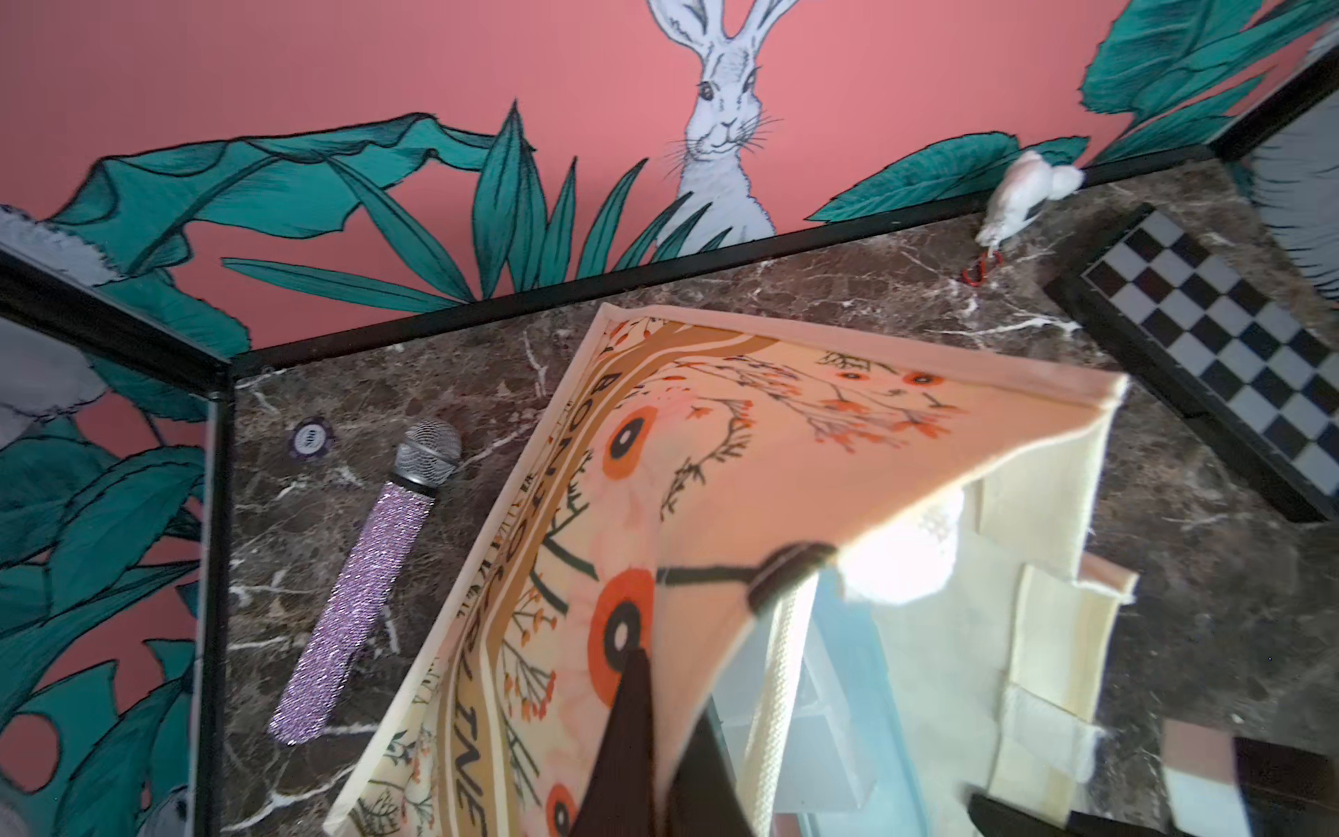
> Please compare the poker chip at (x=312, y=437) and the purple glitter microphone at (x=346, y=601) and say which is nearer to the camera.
When the poker chip at (x=312, y=437) and the purple glitter microphone at (x=346, y=601) are compared by distance to the camera, the closer is the purple glitter microphone.
